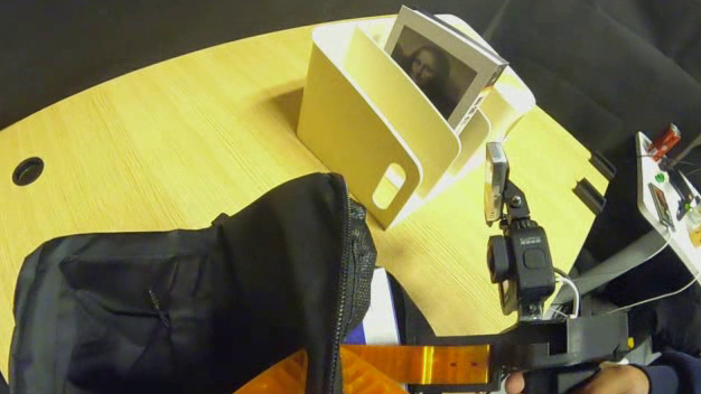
* **the point at column 424, row 1 distance from viewpoint:** 75 cm
* **measured depth of the black schoolbag at column 188, row 299:** 28 cm
* **the point at column 132, row 331 z-depth:** 25 cm
* **the point at column 165, row 354 camera distance:** 25 cm
* **distance from camera to the point at column 166, row 372:** 24 cm
* **the point at column 326, row 386-to-point at column 218, row 367 depth gap:** 15 cm
* **the point at column 155, row 350 range from camera:** 25 cm
* **dist the point at column 166, row 372 to the black schoolbag at column 188, row 299:** 8 cm
